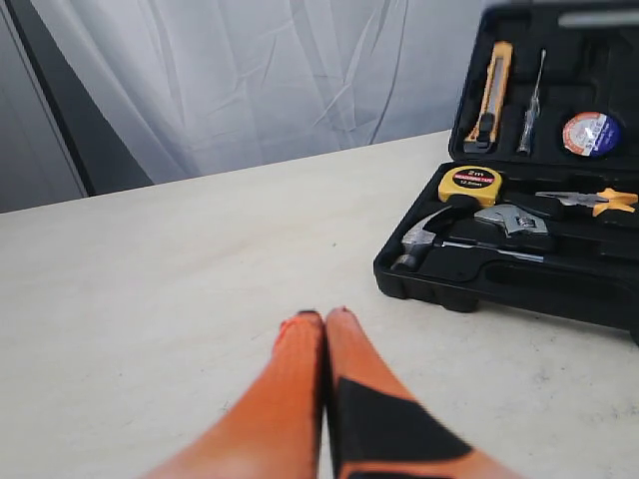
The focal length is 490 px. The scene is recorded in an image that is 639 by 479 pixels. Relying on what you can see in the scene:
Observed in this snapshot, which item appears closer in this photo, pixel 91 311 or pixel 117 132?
pixel 91 311

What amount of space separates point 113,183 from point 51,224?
267mm

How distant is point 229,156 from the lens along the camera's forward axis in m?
0.813

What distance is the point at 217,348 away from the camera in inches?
15.74

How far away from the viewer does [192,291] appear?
470 mm

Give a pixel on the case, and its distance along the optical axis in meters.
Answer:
(479, 291), 0.373 meters

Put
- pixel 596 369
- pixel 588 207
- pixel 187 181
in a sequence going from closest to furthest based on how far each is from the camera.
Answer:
pixel 596 369
pixel 588 207
pixel 187 181

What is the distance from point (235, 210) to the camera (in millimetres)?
604

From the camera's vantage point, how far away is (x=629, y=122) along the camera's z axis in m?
0.493

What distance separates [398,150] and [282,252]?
0.270 meters

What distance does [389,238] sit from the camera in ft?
1.476

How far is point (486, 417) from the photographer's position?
1.035ft

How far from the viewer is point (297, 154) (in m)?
0.828

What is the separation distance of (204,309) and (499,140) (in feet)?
1.159

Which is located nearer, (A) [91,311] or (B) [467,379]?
(B) [467,379]

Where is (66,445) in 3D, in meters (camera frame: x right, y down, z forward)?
(-0.170, 0.154, 0.335)

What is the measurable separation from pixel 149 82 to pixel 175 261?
1.143 ft

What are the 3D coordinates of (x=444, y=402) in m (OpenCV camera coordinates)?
(0.084, 0.123, 0.329)
